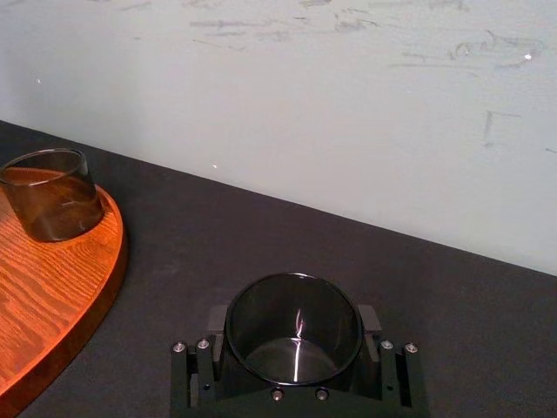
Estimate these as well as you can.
Q1. Point (58, 48) — depth?
A1. around 16.8 inches

Q2. Work out how far point (242, 13) is from the camera's viewpoint.
A2. around 12.0 inches

Q3. Need the farther of point (484, 238) and point (29, 377) from the camera.
A3. point (484, 238)

Q4. distance from camera to point (289, 117)?
A4. around 13.1 inches

Q5. I want to know how far point (289, 117) is from point (484, 238).
A5. around 8.3 inches

